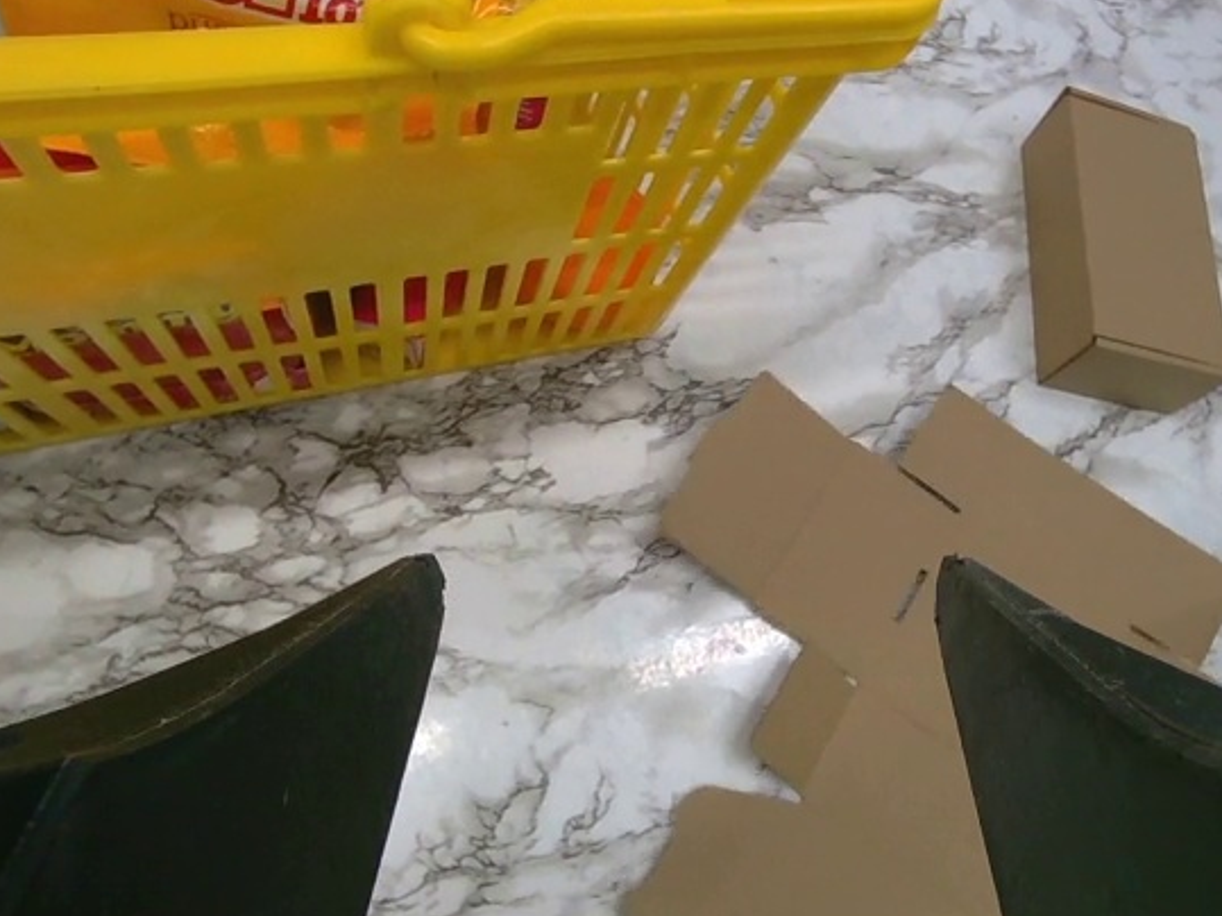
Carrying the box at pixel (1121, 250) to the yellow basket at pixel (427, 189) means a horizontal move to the left in the frame.
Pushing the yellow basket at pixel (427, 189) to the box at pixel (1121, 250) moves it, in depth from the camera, farther
